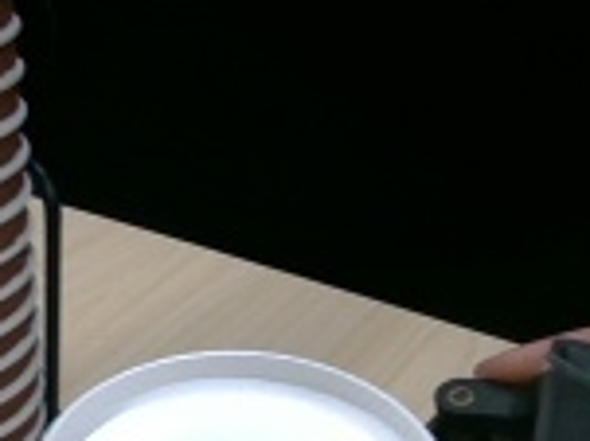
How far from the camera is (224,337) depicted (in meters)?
0.437

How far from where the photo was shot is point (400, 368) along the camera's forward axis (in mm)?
422

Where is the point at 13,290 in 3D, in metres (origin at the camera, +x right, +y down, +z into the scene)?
(-0.097, 0.024, 0.281)

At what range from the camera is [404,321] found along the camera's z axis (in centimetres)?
46.1

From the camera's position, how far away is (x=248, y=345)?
43.2 cm

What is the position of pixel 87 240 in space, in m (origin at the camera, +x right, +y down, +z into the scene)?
(-0.131, 0.011, 0.526)

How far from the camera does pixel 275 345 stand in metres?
0.434

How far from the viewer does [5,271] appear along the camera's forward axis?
276 millimetres

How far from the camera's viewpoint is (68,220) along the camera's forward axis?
1.794 feet

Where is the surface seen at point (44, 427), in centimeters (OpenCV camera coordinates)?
(-10.0, 8.3, 32.5)

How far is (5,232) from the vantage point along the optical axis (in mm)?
273

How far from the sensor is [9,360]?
0.287m
